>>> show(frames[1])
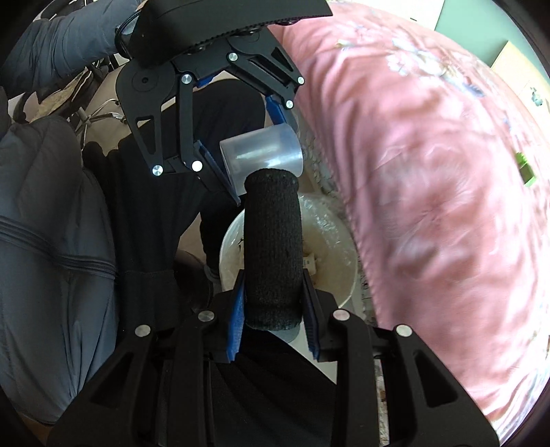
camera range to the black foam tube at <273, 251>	99 millimetres.
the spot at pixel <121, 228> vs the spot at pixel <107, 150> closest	The spot at pixel <121, 228>.
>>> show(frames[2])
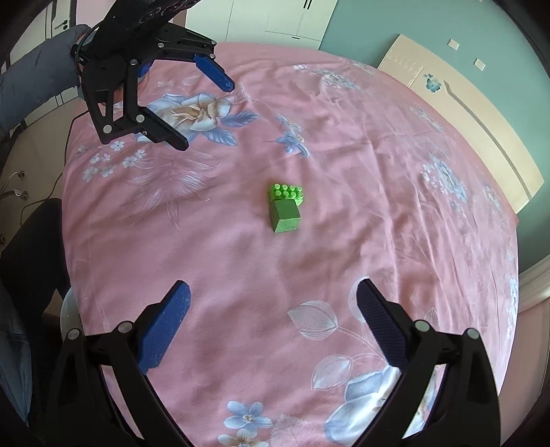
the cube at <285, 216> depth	253 millimetres.
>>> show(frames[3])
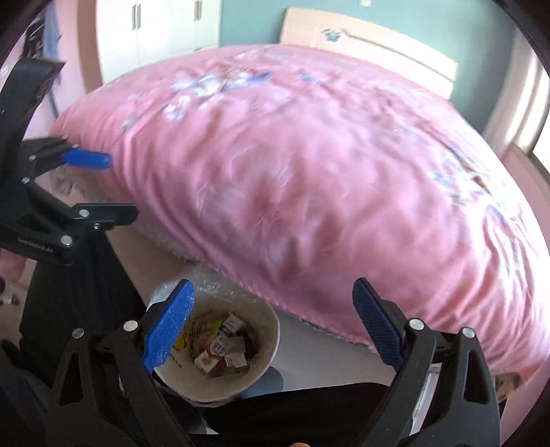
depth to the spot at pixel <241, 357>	484 millimetres.
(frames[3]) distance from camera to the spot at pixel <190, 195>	222 millimetres.
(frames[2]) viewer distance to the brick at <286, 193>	281 millimetres.
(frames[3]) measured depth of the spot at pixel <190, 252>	285 millimetres.
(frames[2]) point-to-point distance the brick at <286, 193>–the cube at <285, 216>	43 millimetres.
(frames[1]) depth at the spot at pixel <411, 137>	172 millimetres.
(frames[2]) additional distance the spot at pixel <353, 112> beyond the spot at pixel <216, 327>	338 millimetres.
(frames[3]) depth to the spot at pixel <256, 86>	357 millimetres.
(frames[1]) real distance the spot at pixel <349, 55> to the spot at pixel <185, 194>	326 millimetres.
